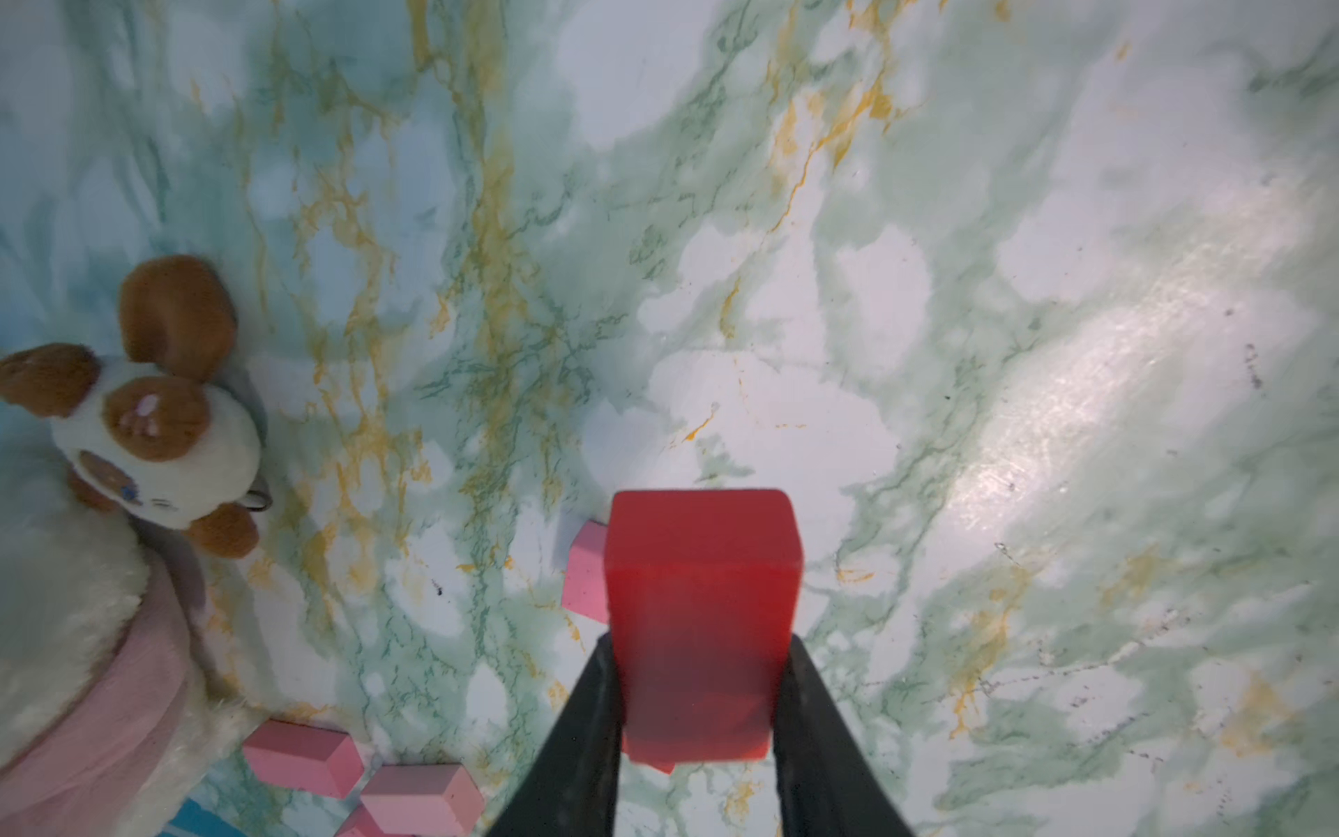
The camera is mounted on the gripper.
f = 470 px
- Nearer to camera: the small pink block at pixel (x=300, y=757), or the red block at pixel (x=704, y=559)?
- the red block
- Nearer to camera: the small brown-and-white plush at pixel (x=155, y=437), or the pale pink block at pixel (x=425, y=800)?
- the small brown-and-white plush
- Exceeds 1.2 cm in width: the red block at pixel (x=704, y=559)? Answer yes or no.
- yes
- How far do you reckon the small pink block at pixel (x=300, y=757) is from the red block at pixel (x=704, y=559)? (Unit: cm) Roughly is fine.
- 32 cm
